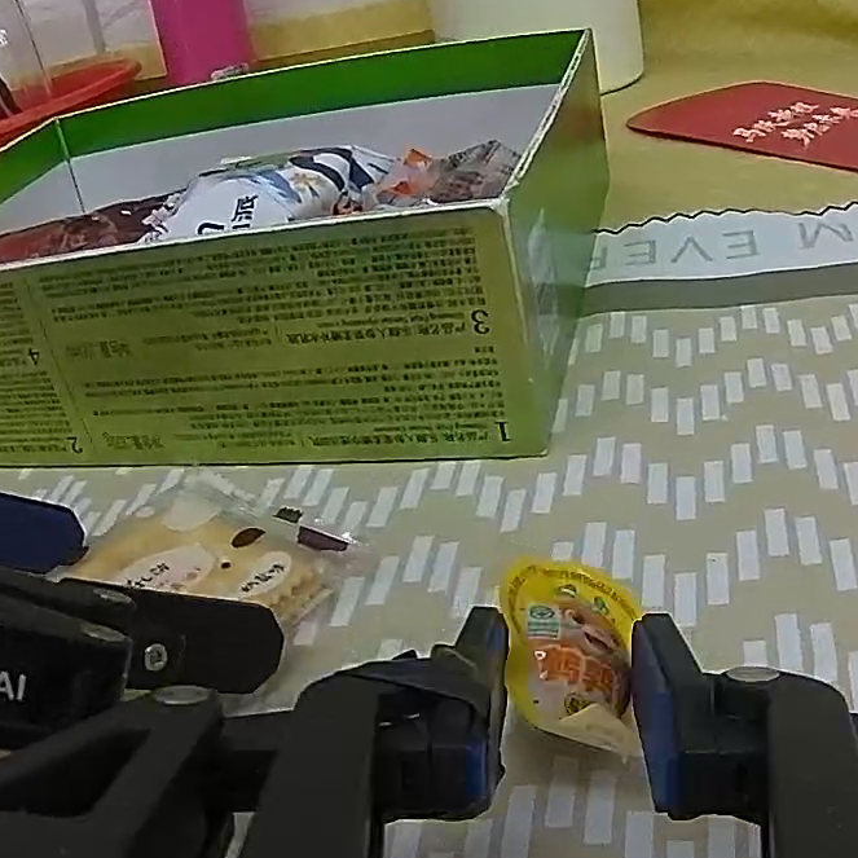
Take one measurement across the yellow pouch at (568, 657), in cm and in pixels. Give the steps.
True size ≈ 2.9 cm
Endpoints: (566, 739), (571, 562)
Size in the image = √((571 - 566)² + (739 - 562)²) = 177 px
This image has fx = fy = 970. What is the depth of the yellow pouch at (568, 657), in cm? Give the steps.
Depth = focal length × true size / size in the image = 970 × 2.9 / 177 = 15.9 cm
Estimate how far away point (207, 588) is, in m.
0.20
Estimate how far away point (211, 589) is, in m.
0.20
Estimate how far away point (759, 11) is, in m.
0.62
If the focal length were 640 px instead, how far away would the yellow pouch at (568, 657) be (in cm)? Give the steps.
Depth = focal length × true size / size in the image = 640 × 2.9 / 177 = 10.5 cm
